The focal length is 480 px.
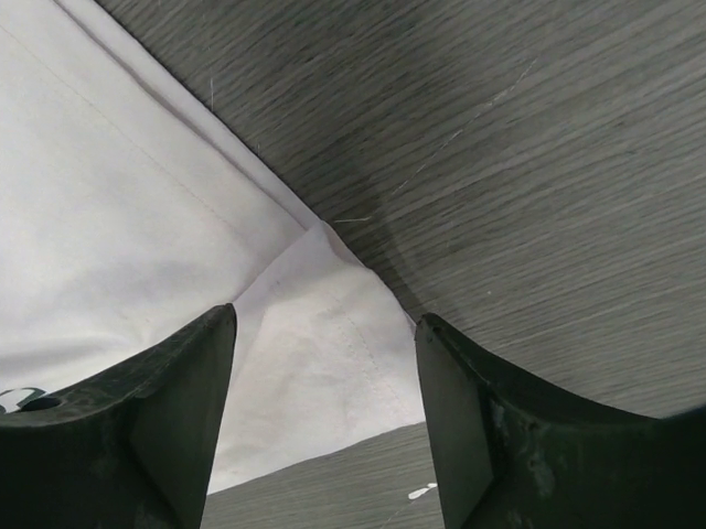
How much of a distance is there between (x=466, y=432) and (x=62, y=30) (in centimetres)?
16.5

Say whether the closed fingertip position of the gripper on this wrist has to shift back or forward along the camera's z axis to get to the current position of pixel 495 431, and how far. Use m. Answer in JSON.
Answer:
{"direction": "back", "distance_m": 0.070}

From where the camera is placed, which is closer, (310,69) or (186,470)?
(186,470)

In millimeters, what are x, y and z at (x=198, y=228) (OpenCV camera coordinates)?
(-58, -13, 175)

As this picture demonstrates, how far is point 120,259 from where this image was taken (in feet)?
0.619

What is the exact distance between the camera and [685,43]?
0.125 meters

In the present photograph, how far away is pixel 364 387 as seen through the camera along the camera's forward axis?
18.6 cm

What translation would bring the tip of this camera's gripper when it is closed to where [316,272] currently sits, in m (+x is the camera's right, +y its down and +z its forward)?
(-0.004, -0.014, 0.023)

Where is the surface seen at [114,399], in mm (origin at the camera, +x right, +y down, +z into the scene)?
(-39, 22, 75)

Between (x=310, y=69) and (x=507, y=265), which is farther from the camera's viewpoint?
(x=507, y=265)

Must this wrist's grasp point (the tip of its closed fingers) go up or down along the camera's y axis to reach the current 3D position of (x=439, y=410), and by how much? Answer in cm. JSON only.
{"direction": "down", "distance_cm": 1.8}

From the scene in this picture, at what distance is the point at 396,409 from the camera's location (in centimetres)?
18.9

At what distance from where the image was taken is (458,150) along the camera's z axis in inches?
5.81

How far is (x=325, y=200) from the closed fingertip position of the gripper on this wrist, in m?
0.041

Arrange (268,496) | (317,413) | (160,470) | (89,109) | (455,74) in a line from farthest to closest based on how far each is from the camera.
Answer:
1. (268,496)
2. (317,413)
3. (89,109)
4. (455,74)
5. (160,470)

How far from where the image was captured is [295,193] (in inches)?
6.43

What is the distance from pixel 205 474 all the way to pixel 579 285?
0.131m

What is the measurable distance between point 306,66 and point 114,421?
0.112m

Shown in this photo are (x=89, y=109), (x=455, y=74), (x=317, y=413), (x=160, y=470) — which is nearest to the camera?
(x=160, y=470)

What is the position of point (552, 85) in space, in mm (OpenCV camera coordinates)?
(55, -50, 135)

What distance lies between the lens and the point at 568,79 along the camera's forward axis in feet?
0.438

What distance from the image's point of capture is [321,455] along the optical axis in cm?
23.3

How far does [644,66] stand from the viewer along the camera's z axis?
0.129 metres

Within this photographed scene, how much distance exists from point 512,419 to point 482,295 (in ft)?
0.338

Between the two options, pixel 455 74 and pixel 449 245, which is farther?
pixel 449 245

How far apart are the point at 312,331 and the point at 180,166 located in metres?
0.079

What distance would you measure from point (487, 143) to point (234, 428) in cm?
17.3
